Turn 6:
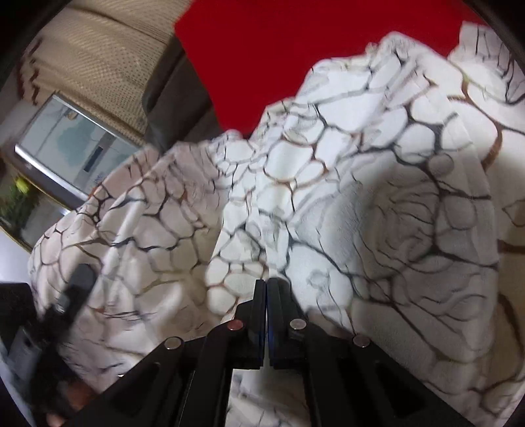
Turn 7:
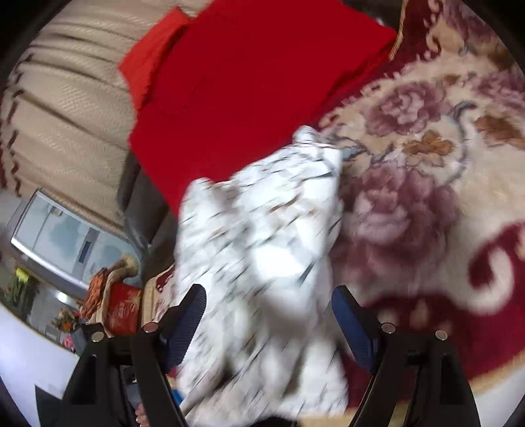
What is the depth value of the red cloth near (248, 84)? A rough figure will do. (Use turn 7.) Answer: Around 39 centimeters.
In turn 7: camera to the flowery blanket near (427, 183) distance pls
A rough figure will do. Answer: It's 14 centimeters away.
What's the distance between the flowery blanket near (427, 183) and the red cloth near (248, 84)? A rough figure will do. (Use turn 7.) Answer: I get 44 centimeters.
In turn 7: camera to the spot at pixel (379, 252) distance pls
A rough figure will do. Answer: 17 centimeters from the camera.
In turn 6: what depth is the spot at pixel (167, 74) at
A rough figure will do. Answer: Around 50 centimeters.
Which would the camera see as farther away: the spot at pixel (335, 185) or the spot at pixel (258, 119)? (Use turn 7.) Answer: The spot at pixel (258, 119) is further.
